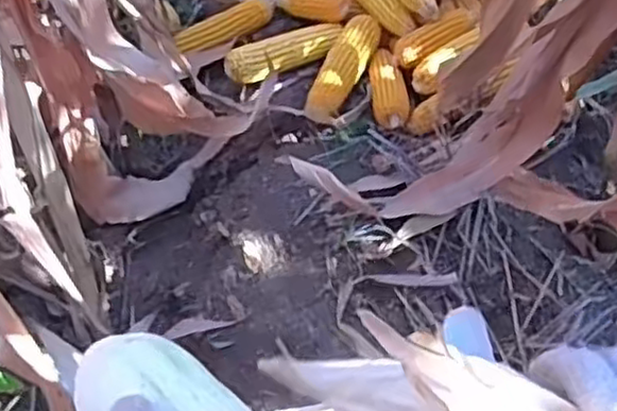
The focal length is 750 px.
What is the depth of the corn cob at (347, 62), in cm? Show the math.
Edge pixels: (372, 17), (311, 119)
Actual span: about 18.0 cm
Apparent span = sqrt((372 - 311)^2 + (119 - 17)^2) = 119 px
Depth = focal length * actual span / apparent span = 750 * 18.0 / 119 = 113.4 cm
